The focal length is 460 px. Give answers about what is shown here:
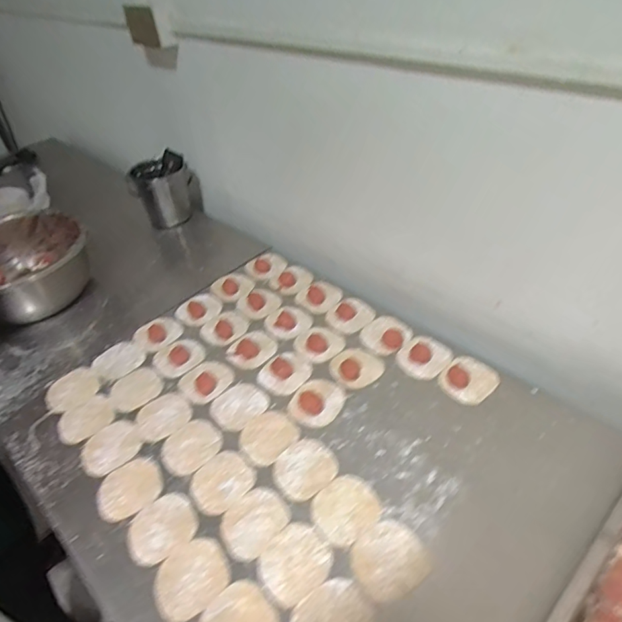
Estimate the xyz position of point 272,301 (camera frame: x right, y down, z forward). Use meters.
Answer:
(-0.075, -0.019, 0.901)

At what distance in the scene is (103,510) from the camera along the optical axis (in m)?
0.614

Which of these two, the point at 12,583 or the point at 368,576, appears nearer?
the point at 368,576

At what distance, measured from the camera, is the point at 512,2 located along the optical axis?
741mm

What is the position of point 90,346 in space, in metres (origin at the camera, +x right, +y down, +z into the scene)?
(-0.408, 0.066, 0.859)

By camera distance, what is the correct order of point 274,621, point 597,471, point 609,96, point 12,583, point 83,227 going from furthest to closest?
point 12,583, point 83,227, point 609,96, point 597,471, point 274,621

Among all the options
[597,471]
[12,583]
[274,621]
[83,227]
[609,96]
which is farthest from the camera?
[12,583]

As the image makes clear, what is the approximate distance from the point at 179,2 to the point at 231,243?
0.495m

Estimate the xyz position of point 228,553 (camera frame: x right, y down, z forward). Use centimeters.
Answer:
(-10.0, 29.3, 56.0)

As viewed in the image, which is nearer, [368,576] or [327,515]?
[368,576]

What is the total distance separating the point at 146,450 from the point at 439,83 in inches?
30.61

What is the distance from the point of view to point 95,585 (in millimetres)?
555

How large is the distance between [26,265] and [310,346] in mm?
717

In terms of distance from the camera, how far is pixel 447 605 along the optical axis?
1.638 ft

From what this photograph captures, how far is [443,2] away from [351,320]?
0.572 m

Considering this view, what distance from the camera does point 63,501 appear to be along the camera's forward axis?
0.631 m

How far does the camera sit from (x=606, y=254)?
70.6 cm

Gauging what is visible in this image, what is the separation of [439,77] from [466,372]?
516mm

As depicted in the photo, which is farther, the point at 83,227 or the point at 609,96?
the point at 83,227

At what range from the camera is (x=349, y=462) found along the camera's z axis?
0.636 m

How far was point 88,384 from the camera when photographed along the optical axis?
0.778m

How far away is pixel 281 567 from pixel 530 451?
1.164 ft

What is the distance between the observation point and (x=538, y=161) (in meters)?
0.756
